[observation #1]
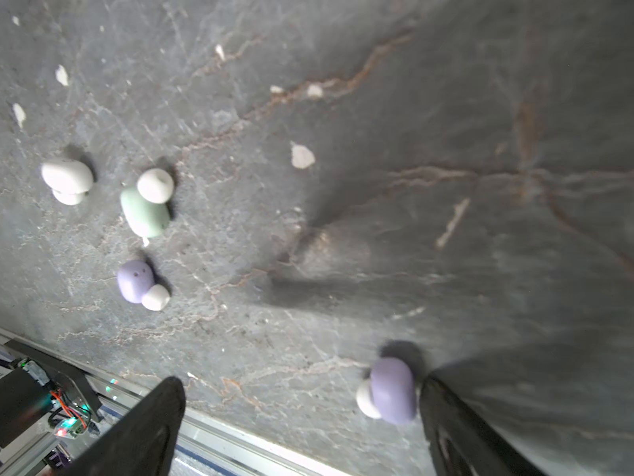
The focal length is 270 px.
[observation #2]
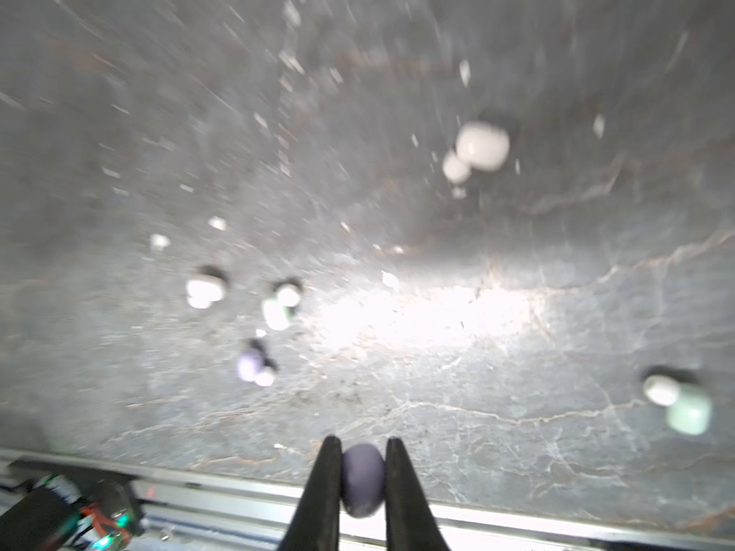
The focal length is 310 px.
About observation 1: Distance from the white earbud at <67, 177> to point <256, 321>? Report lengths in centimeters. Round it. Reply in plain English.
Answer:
11 cm
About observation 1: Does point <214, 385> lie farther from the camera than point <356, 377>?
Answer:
Yes.
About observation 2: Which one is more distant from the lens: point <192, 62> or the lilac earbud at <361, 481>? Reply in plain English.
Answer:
Point <192, 62> lies farther out.
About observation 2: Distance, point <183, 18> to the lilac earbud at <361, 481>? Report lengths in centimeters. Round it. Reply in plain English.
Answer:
Somewhere around 22 cm.
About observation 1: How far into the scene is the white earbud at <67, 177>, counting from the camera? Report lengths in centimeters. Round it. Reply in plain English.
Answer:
Somewhere near 12 cm.
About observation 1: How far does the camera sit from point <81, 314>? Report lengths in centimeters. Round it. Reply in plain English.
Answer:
Its depth is about 20 cm.
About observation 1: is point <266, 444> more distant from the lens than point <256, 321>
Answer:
Yes.
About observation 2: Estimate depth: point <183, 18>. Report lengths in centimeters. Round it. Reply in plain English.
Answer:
About 16 cm from the camera.
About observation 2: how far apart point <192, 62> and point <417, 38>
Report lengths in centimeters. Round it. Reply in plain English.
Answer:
Looks like 12 cm.
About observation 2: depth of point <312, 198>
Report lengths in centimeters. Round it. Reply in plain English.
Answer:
17 cm or so.
